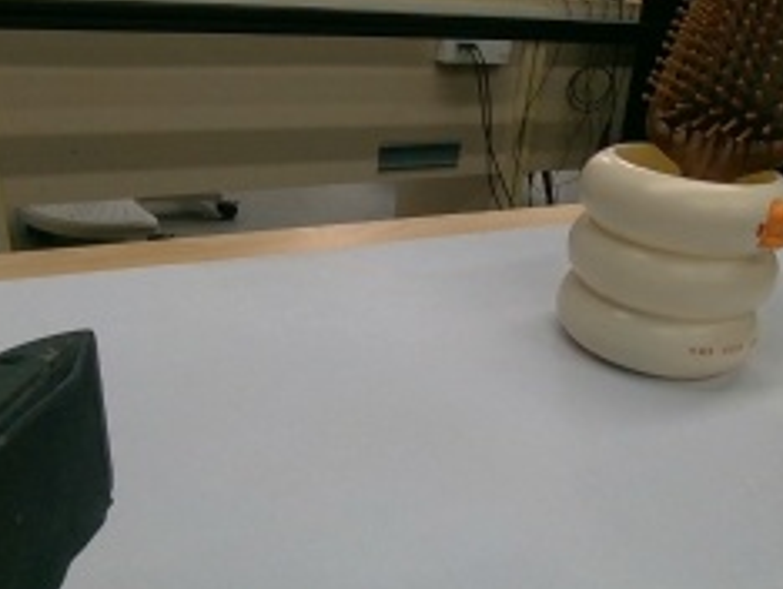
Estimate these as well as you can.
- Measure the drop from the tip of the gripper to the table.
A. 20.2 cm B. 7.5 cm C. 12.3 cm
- C
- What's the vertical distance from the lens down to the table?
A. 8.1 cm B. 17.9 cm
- B
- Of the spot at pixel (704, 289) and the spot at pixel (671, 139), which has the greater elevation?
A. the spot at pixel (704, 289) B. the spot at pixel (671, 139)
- B
